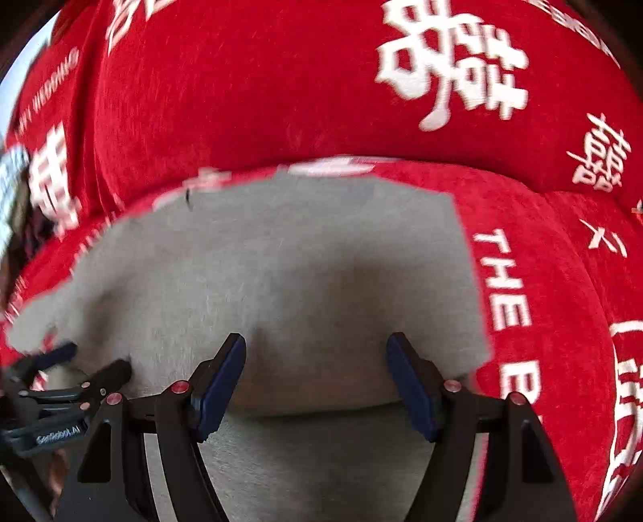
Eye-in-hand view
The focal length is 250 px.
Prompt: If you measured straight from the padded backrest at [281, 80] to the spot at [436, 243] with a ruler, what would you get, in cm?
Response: 21.9 cm

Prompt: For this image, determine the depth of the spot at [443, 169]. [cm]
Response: 25.4 cm

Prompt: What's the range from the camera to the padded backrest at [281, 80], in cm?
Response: 19.9 cm

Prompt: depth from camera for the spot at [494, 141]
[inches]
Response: 8.3 in

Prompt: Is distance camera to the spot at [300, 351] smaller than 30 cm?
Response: Yes

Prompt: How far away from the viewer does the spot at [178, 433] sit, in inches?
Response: 2.0 in

